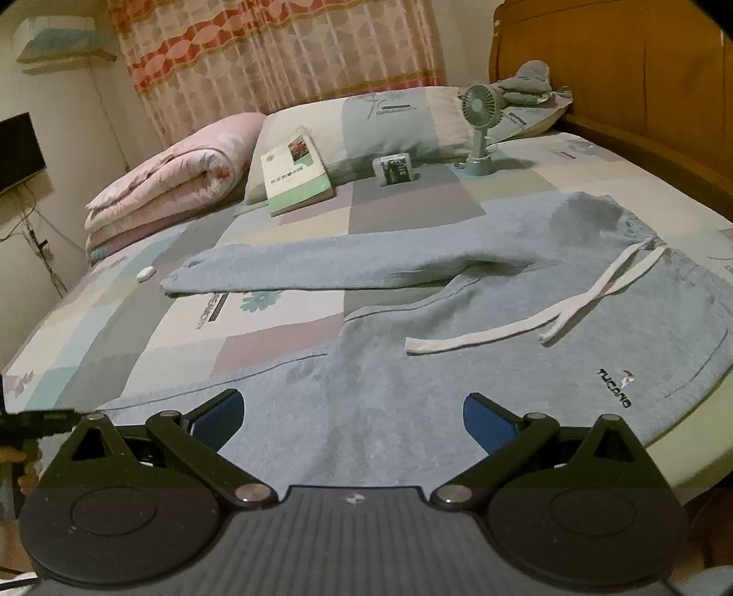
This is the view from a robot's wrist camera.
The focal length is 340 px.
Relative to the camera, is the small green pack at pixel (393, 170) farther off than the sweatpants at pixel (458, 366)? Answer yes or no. Yes
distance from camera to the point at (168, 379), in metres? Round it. ~0.41m
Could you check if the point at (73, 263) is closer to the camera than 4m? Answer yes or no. Yes
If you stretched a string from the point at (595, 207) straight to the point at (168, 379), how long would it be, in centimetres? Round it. ~63cm
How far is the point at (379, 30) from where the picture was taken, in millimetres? ~1790mm
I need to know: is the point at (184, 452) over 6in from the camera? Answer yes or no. No
